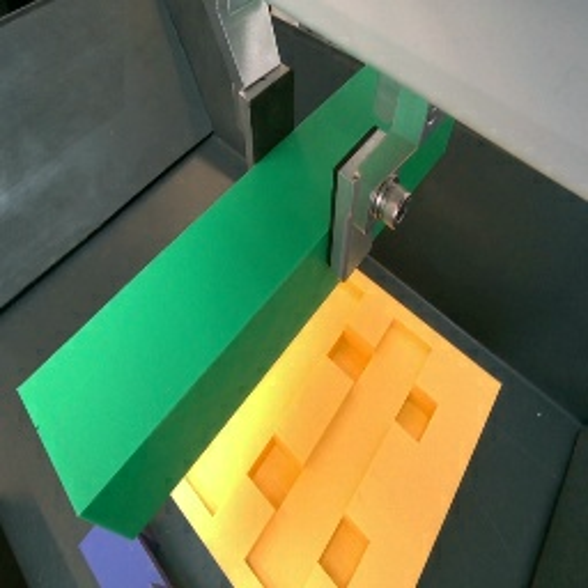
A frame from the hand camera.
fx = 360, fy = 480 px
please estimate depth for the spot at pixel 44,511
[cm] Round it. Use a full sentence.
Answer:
From where the picture was taken, the spot at pixel 44,511 is about 32 centimeters away.
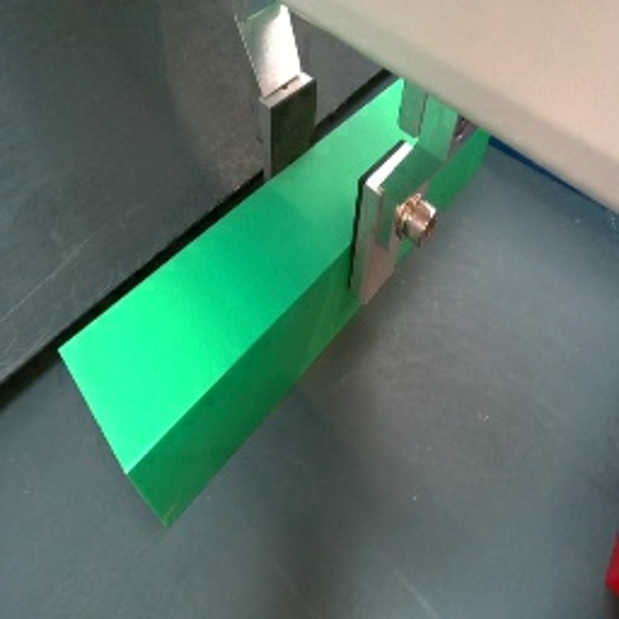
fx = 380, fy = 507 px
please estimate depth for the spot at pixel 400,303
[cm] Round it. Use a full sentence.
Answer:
From where the picture was taken, the spot at pixel 400,303 is about 16 centimeters away.
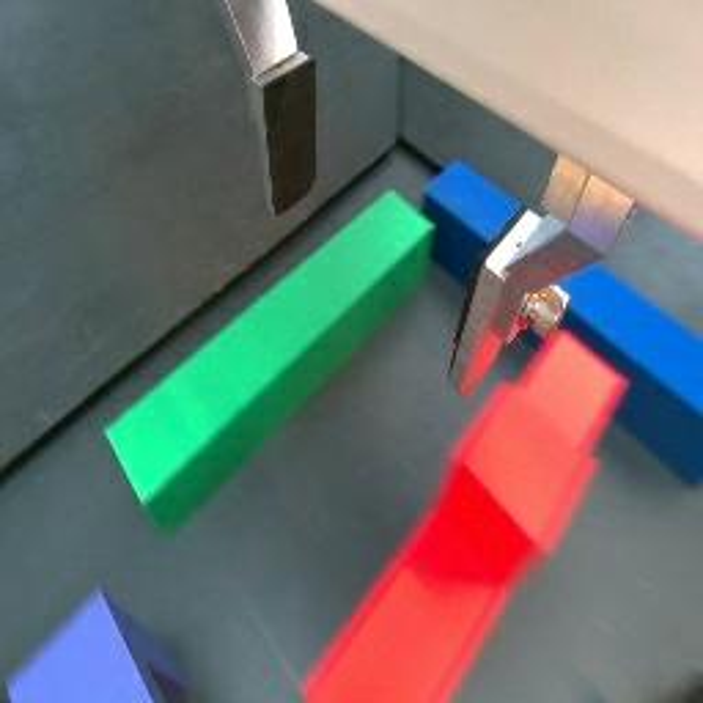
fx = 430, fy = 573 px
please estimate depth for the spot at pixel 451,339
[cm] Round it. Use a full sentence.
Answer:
From where the picture was taken, the spot at pixel 451,339 is about 27 centimeters away.
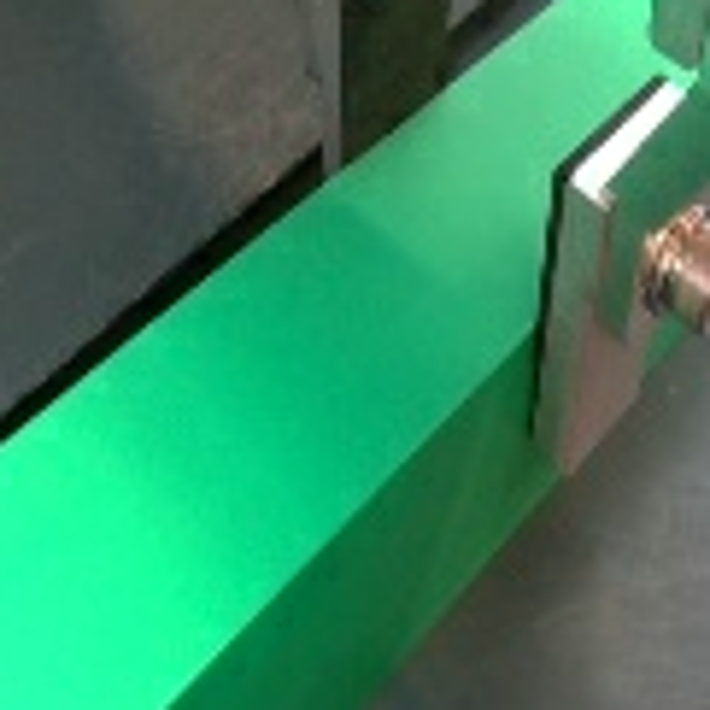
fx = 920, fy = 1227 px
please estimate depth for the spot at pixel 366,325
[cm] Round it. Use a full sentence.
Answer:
From where the picture was taken, the spot at pixel 366,325 is about 14 centimeters away.
